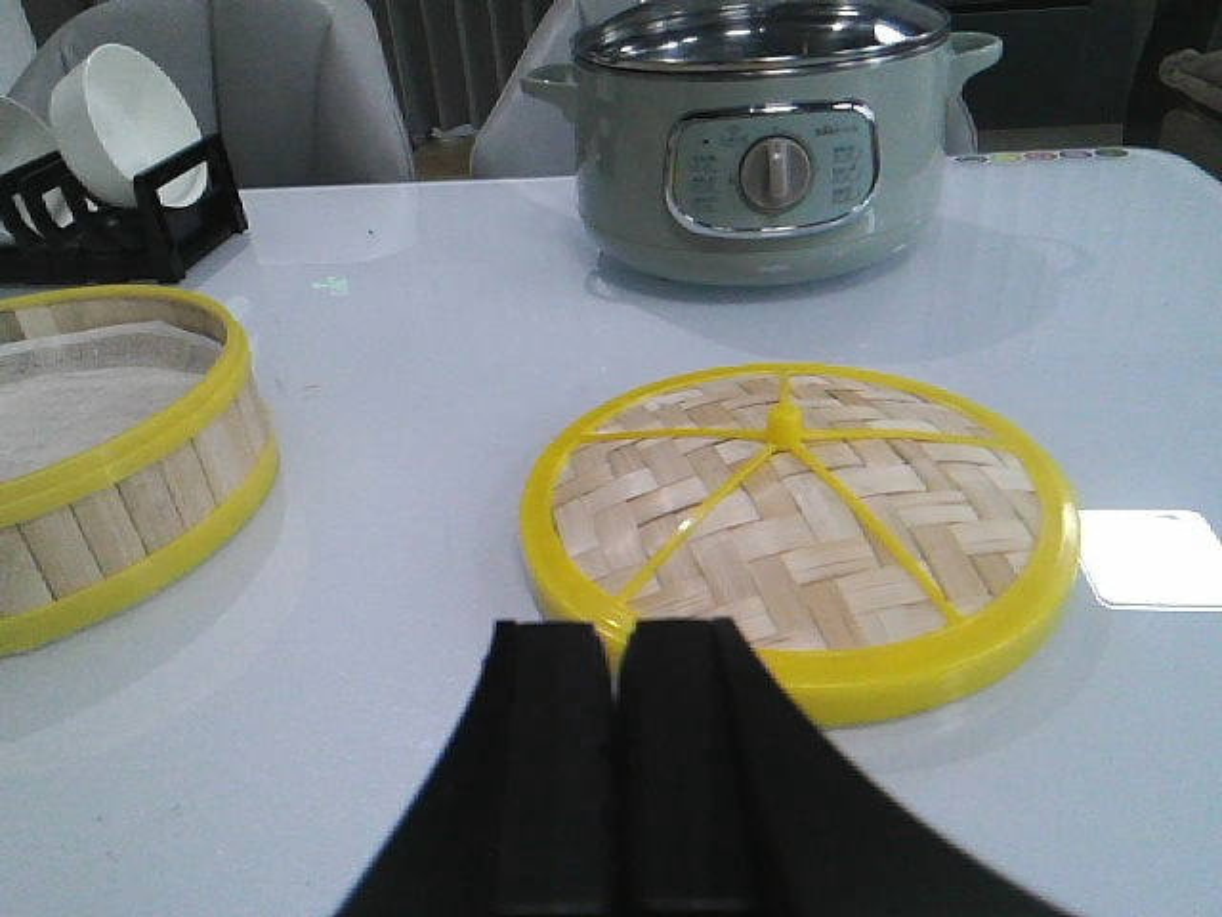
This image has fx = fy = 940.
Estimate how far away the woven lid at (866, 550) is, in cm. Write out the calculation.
Physical span ≈ 21.0 cm
Endpoints: (548, 450), (1057, 611)
Span in the image = √((1057 - 548)² + (611 - 450)²) = 534 px
Distance = focal length × physical span / span in the image = 940 × 21.0 / 534 = 37.0 cm
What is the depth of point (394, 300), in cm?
63.7
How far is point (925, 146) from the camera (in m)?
0.567
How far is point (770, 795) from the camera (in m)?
0.078
